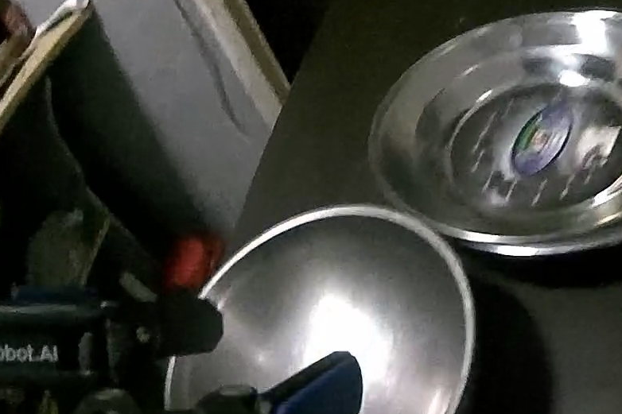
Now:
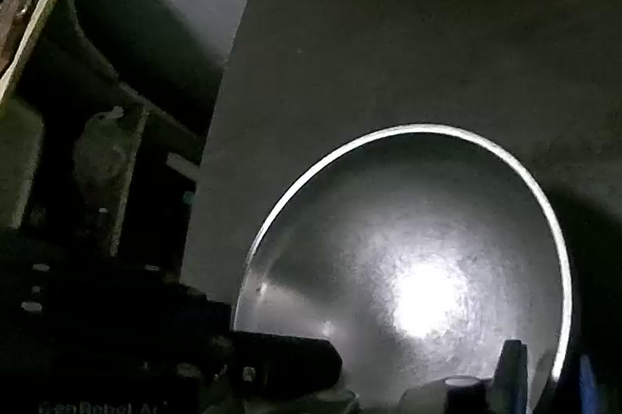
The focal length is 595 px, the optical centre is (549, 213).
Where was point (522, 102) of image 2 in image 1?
out of view
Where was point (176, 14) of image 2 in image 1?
[155, 130]
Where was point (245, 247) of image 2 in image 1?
out of view
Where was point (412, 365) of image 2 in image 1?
out of view
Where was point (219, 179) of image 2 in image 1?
out of view
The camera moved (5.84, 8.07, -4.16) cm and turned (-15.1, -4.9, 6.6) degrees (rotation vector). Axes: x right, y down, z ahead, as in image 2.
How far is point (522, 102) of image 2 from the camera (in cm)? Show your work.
In image 1: out of view, so can't triangulate
Depth ~ 24.5 cm
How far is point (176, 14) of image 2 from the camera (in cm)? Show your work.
In image 1: (155, 130)
Lens distortion: too large to triangulate
Depth ~ 99.1 cm
